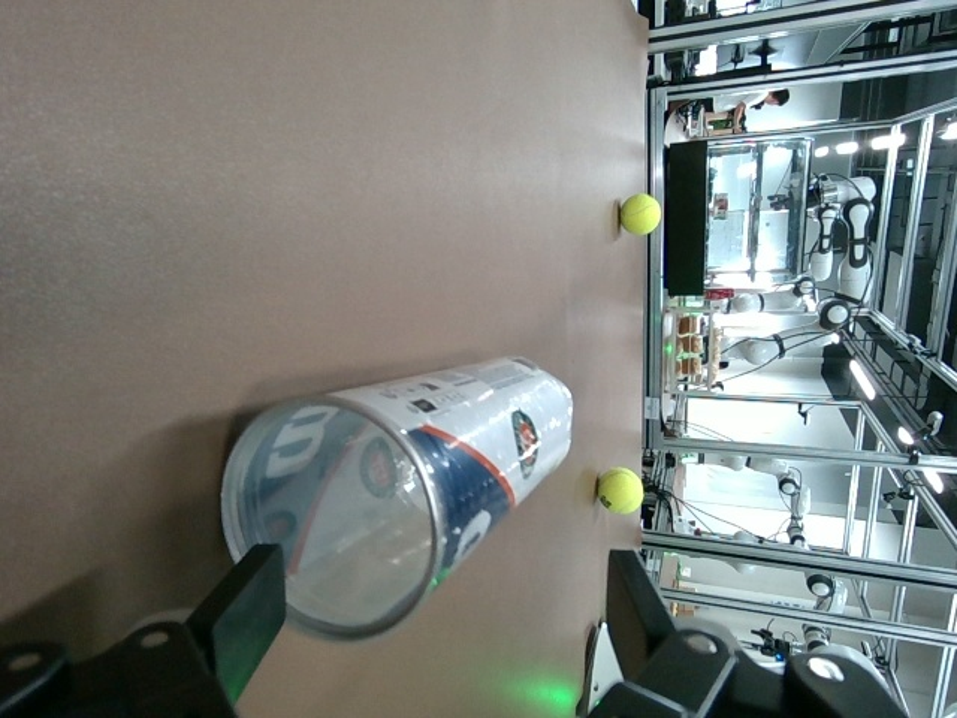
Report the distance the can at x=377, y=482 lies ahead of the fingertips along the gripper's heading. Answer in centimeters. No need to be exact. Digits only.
9
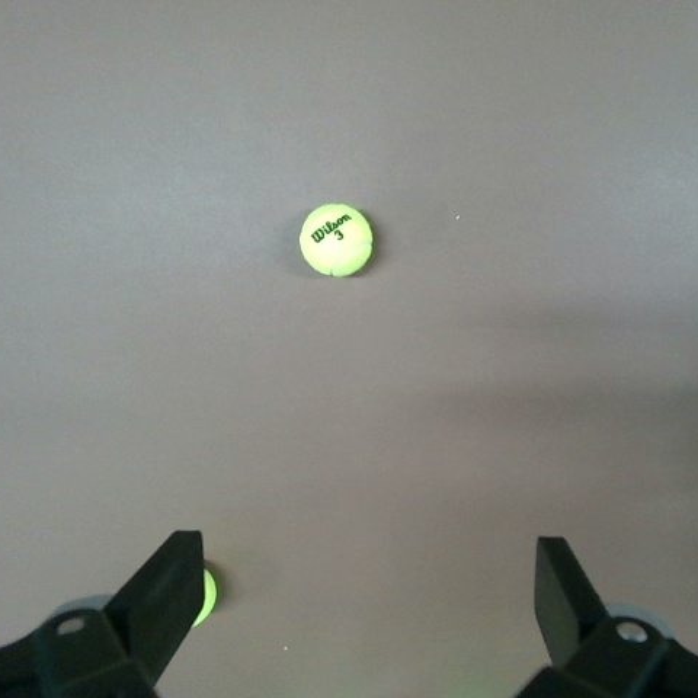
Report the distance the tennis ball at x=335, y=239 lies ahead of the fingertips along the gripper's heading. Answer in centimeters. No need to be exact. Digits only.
36
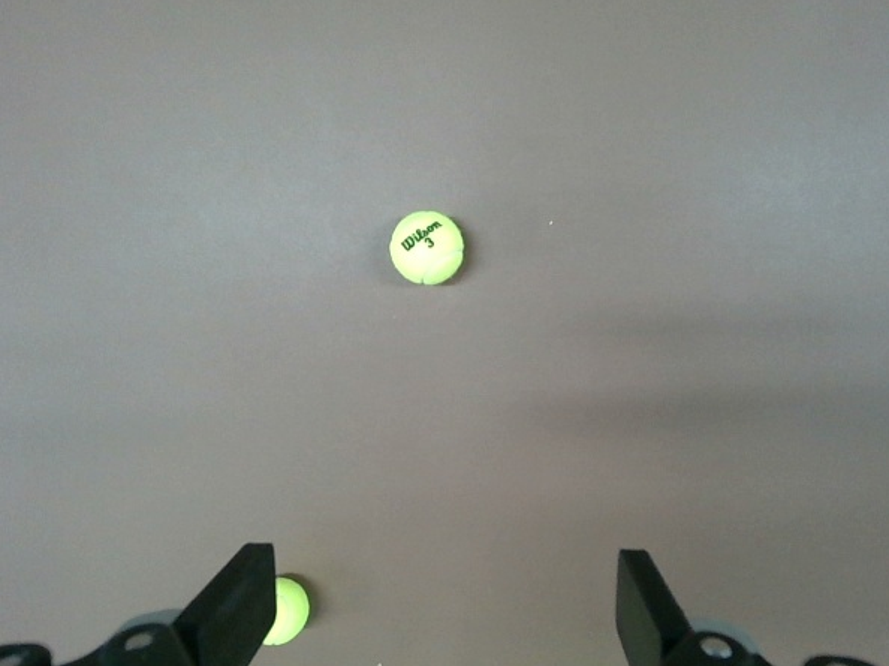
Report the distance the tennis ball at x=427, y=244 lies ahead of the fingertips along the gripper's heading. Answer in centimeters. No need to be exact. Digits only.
37
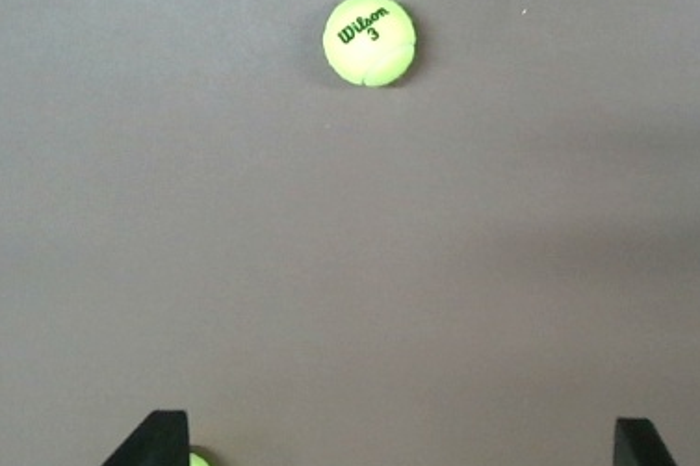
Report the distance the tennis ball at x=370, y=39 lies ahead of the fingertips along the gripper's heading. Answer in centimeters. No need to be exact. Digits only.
36
